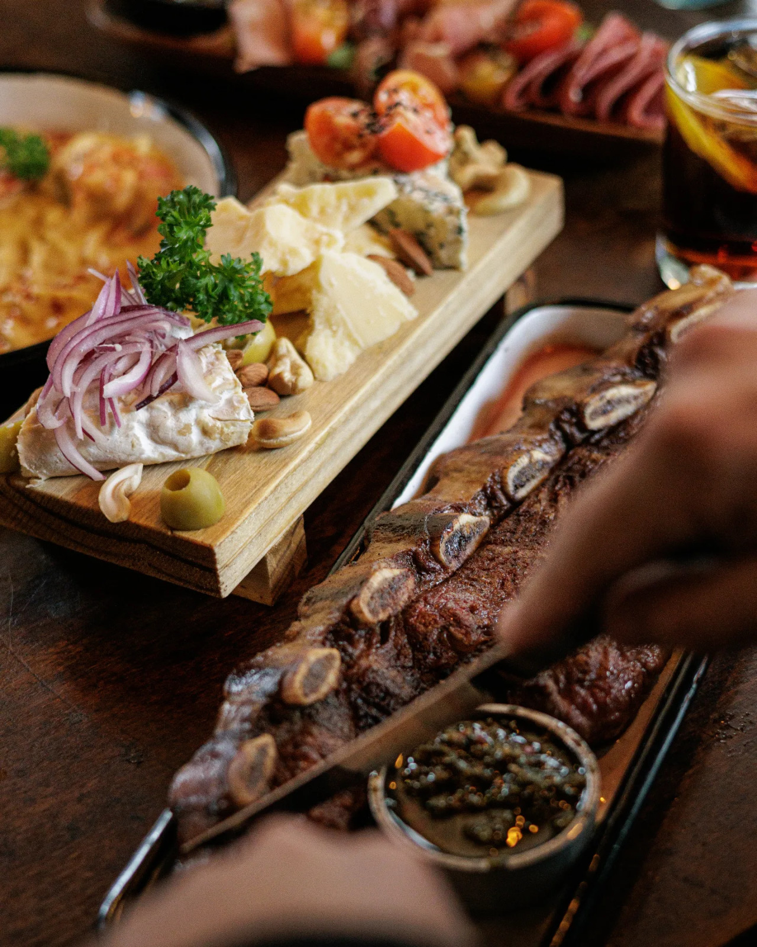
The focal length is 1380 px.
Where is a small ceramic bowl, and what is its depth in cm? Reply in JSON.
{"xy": [516, 865], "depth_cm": 38.7}
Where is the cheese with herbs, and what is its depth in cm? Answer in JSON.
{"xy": [411, 205], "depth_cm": 59.1}
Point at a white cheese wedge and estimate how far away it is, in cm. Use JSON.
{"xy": [151, 427], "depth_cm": 49.6}
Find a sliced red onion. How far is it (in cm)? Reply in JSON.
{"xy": [120, 364], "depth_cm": 49.4}
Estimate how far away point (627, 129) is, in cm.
74.0
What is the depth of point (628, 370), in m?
0.55
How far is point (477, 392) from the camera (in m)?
0.57
